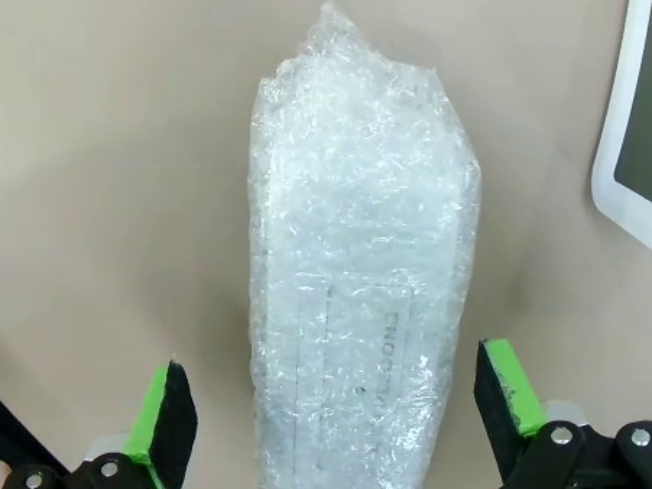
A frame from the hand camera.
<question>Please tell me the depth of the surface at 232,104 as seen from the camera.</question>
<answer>About 0.190 m.</answer>
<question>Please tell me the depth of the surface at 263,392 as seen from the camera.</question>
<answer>About 0.143 m.</answer>
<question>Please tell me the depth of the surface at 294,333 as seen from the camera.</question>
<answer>About 0.132 m.</answer>
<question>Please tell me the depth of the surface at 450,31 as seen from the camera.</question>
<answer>About 0.177 m.</answer>
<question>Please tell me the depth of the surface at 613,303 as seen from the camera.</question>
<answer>About 0.215 m.</answer>
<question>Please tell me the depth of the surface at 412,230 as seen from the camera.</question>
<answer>About 0.122 m.</answer>
